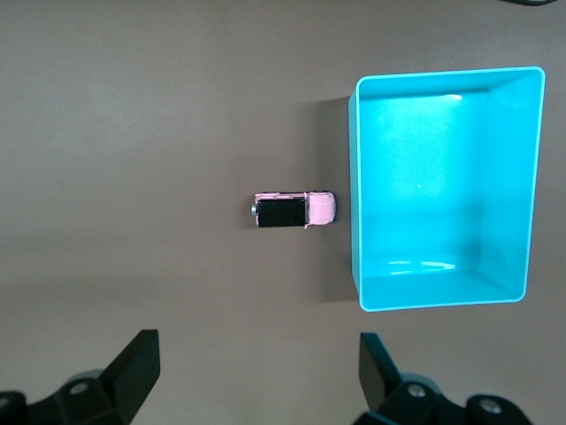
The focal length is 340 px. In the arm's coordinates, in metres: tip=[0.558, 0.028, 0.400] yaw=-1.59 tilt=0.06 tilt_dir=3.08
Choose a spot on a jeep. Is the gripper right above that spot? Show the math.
Jeep: at (294, 211)
Spot straight below the gripper: (276, 211)
Offset right in the image ~ 0.027 m
Offset up in the image ~ 0.002 m
Image right, in the arm's axes = (cos(yaw), sin(yaw)) = (cos(-1.59), sin(-1.59)) = (-0.019, -1.000)
Image up, in the arm's axes = (-sin(yaw), cos(yaw)) = (1.000, -0.019)
Move = offset right * image right + offset up * image up = 0.027 * (-0.019, -1.000) + 0.002 * (1.000, -0.019) = (0.001, -0.027) m
Goal = tip + move = (0.558, 0.028) + (0.001, -0.027) = (0.559, 0.001) m
Length of the move = sqrt(0.001**2 + (-0.027)**2) = 0.027 m
Lined up (within 0.02 m)? 0.027 >= 0.02, so no
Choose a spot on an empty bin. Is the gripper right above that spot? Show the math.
Empty bin: at (355, 195)
Spot straight below the gripper: (276, 211)
Offset right in the image ~ 0.114 m
Offset up in the image ~ 0.027 m
Image right, in the arm's axes = (cos(yaw), sin(yaw)) = (cos(-1.59), sin(-1.59)) = (-0.019, -1.000)
Image up, in the arm's axes = (-sin(yaw), cos(yaw)) = (1.000, -0.019)
Move = offset right * image right + offset up * image up = 0.114 * (-0.019, -1.000) + 0.027 * (1.000, -0.019) = (0.025, -0.115) m
Goal = tip + move = (0.558, 0.028) + (0.025, -0.115) = (0.583, -0.087) m
Length of the move = sqrt(0.025**2 + (-0.115)**2) = 0.118 m
Lined up (within 0.02 m)? 0.118 >= 0.02, so no
